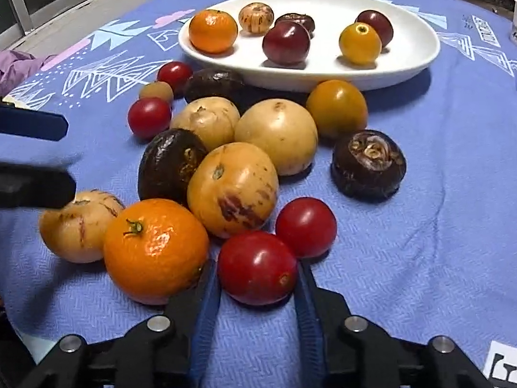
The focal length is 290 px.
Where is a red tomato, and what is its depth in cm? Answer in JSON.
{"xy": [306, 225], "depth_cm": 11.9}
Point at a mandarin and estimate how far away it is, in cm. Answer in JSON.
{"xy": [155, 247], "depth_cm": 10.1}
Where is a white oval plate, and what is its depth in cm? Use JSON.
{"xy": [416, 45], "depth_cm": 23.4}
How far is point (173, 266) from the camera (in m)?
0.102
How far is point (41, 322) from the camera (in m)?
0.115
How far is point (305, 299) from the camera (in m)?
0.095
